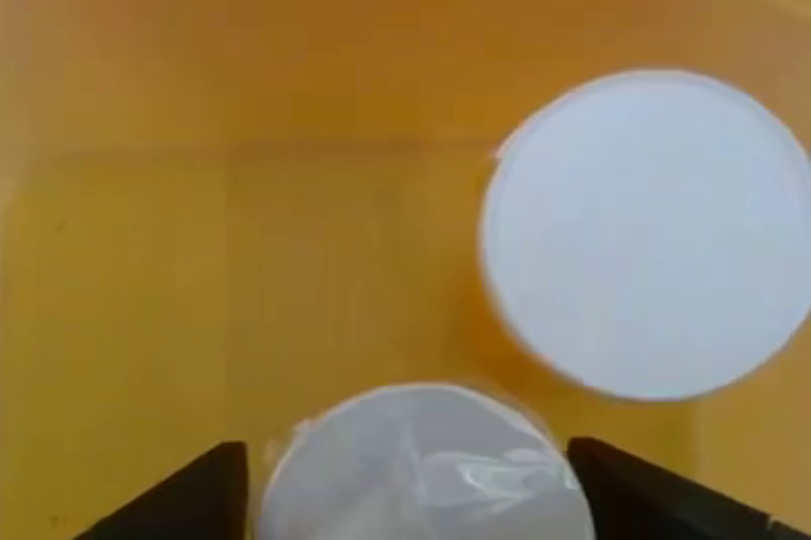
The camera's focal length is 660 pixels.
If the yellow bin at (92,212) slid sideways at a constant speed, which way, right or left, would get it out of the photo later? Right.
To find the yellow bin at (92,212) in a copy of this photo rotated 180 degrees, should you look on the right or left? Right.
